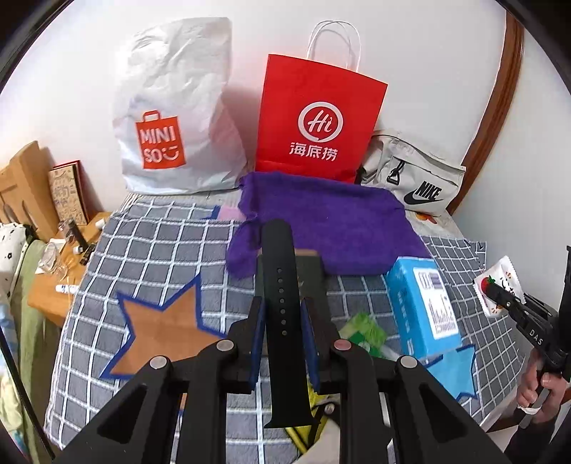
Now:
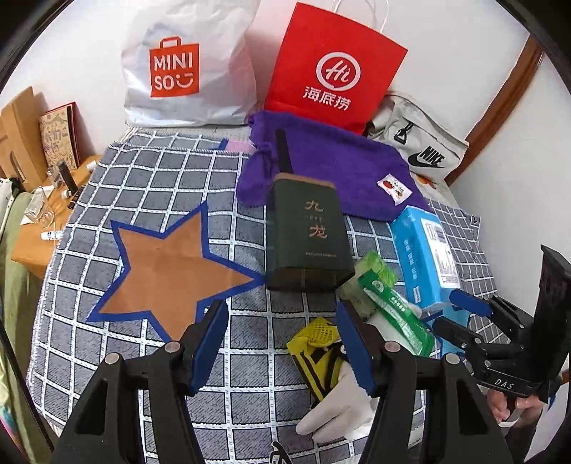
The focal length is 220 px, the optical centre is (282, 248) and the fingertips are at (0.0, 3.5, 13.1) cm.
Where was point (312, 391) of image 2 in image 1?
[297, 447]
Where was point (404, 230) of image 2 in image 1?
[396, 282]
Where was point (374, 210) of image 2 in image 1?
[367, 264]
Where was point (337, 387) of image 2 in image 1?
[319, 442]
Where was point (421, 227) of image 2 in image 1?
[413, 278]
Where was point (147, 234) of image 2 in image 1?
[148, 306]
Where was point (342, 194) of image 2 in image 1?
[334, 252]
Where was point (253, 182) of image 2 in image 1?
[240, 255]
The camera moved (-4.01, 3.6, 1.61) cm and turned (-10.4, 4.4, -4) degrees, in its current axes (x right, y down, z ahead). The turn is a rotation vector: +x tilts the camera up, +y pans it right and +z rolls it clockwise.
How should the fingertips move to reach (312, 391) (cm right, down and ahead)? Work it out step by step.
Same point in image 1: (297, 447)
Lens distortion: too large to triangulate
Depth ≈ 17.8 cm
Right of the camera ≈ 3.0 cm
Down from the camera ≈ 13.8 cm
From the fingertips = (right, down, depth) − fingertips = (3.0, 13.8, 17.8) − (0.0, 3.5, 13.1) = (3.0, 10.3, 4.7) cm
Would the fingertips close on that exact spot? no
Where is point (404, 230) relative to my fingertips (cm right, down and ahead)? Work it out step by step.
Same point in image 1: (396, 282)
Lens distortion: too large to triangulate
Depth ≈ 30.7 cm
Right of the camera ≈ 19.2 cm
Down from the camera ≈ -2.8 cm
From the fingertips = (right, down, depth) − fingertips = (19.2, -2.8, 30.7) − (0.0, 3.5, 13.1) = (19.2, -6.3, 17.6) cm
Would the fingertips close on that exact spot? no
